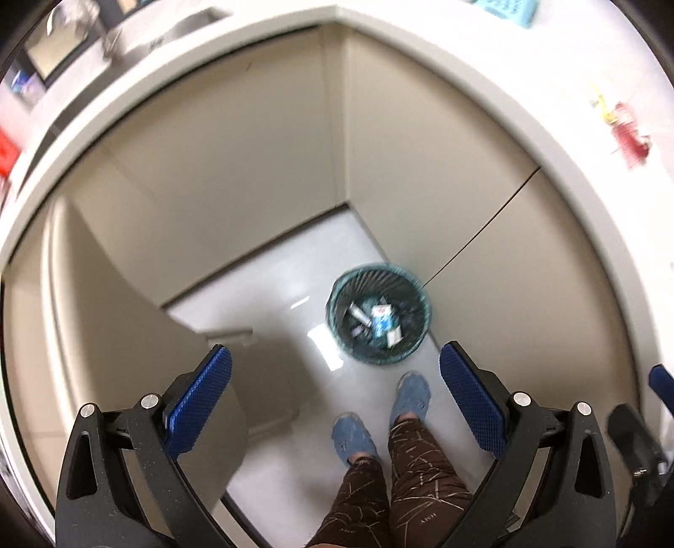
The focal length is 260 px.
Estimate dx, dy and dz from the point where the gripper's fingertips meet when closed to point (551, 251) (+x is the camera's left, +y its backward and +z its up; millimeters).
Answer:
(-268, -107, 67)

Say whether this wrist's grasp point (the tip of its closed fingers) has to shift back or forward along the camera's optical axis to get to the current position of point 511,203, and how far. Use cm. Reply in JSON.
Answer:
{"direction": "forward", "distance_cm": 13.9}

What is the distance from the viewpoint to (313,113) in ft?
1.68

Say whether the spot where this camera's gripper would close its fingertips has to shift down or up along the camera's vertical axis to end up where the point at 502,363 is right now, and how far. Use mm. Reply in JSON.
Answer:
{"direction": "down", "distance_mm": 154}

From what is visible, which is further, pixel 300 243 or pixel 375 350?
pixel 300 243

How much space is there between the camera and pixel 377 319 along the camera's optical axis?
86.8 cm

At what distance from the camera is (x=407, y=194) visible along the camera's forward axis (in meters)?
0.52

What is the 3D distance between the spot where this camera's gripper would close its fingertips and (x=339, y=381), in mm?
802

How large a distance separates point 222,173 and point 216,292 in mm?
582

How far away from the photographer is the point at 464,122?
26.2 centimetres

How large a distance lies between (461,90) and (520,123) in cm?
8.6

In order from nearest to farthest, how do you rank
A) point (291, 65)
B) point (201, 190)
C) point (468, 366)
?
point (468, 366) < point (291, 65) < point (201, 190)

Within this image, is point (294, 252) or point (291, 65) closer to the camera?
point (291, 65)

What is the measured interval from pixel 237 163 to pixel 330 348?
66.5 cm

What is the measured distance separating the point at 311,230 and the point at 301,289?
0.798 feet

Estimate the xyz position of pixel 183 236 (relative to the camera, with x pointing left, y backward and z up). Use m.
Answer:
(0.433, -0.650, 0.118)

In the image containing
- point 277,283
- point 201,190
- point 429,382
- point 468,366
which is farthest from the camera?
point 277,283

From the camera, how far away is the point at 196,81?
30.3 cm

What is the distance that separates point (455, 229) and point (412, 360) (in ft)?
1.94

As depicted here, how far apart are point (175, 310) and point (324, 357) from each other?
0.67 m

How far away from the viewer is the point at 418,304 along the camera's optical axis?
28.04 inches

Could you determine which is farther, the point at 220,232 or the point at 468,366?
the point at 220,232

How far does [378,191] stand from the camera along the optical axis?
2.122ft

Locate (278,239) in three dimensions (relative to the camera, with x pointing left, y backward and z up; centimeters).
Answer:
(22.9, -102.8, 15.5)

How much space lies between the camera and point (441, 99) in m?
0.27

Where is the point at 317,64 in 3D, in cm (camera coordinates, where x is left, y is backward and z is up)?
(3.4, -39.0, 42.5)

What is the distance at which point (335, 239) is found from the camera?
1.01 metres
